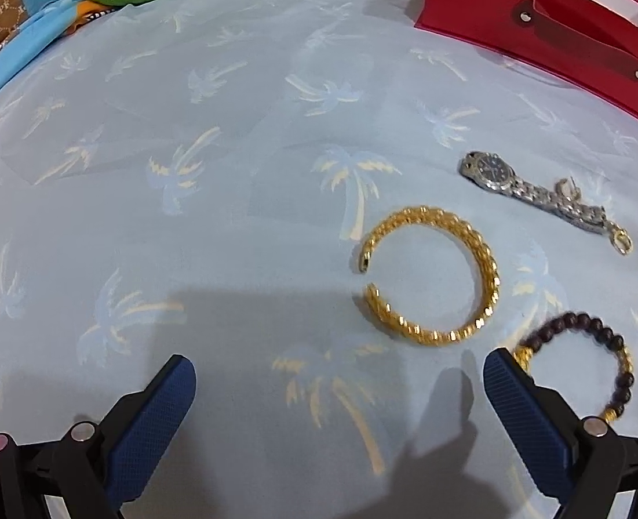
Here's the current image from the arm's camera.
distance from camera to pixel column 480, row 400?
(A) 11.3 cm
(B) 52.3 cm
(C) 31.4 cm
(D) 18.8 cm
=> (A) 11.3 cm
How far does pixel column 480, row 400 sit from pixel column 587, row 148?
(A) 44.1 cm
(B) 9.4 cm
(C) 20.4 cm
=> (C) 20.4 cm
Estimate the distance that separates pixel column 173, row 42 and pixel column 270, row 69.
(A) 24.2 cm
(B) 49.2 cm
(C) 11.9 cm
=> (C) 11.9 cm
How far apart are pixel column 544, row 191 and pixel column 405, row 188 in real space, point to point?
(A) 14.7 cm
(B) 2.3 cm
(C) 7.9 cm
(D) 4.3 cm
=> (C) 7.9 cm
Find out if pixel column 405, row 188 is farther than 20 cm from the camera
(A) Yes
(B) No
=> (B) No
pixel column 270, row 69 vs pixel column 443, row 262, which is further away
(A) pixel column 270, row 69
(B) pixel column 443, row 262
=> (A) pixel column 270, row 69
